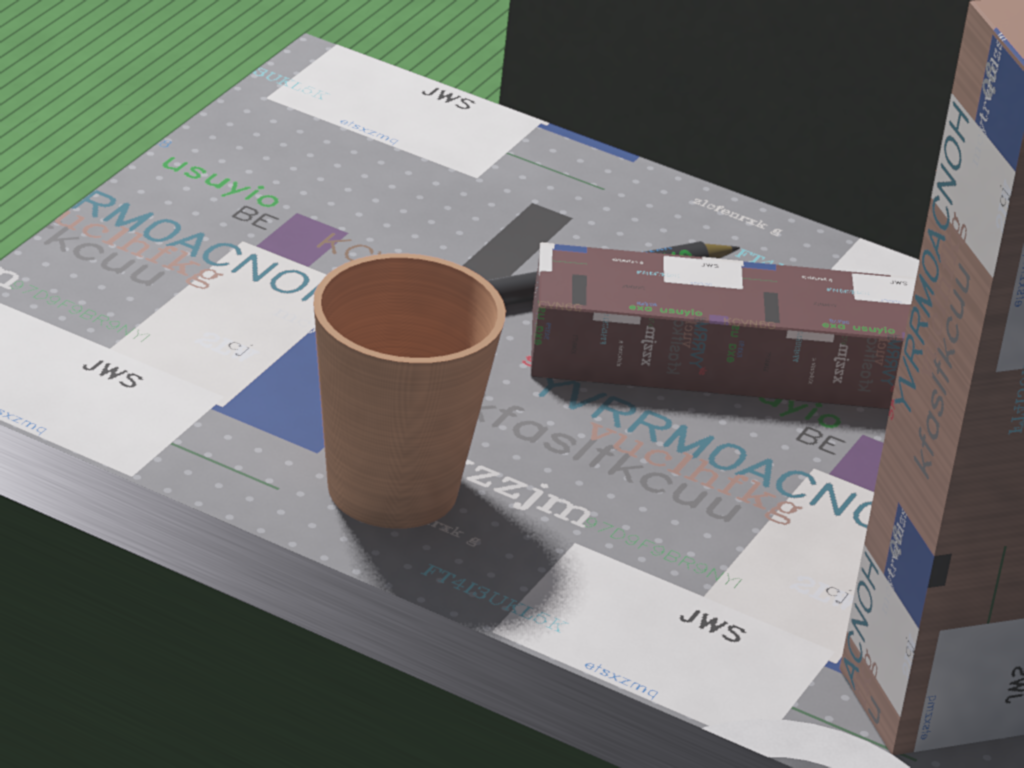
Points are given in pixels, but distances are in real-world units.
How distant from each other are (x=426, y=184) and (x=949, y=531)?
0.429 metres

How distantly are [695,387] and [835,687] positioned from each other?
0.193m

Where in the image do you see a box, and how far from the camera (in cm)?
(718, 325), 144.5 cm

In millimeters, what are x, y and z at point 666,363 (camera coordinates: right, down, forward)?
(65, -9, 1457)

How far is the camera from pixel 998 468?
3.986 feet

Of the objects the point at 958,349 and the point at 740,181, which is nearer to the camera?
the point at 958,349

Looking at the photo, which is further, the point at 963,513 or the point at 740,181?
the point at 740,181

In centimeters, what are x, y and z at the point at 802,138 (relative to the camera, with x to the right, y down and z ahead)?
(15.7, -13.3, 186.8)

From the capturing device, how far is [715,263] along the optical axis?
148.1 cm

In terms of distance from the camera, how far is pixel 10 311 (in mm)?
1466

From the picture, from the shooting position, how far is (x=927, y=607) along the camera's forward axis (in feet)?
4.083

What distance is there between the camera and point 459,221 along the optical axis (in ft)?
5.108

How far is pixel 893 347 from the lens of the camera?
4.755ft

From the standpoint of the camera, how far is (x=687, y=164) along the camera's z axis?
1914mm

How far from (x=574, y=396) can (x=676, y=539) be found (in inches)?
3.98

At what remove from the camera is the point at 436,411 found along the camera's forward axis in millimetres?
1330

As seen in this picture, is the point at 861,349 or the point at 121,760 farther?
the point at 861,349

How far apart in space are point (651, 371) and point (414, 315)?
0.422 feet
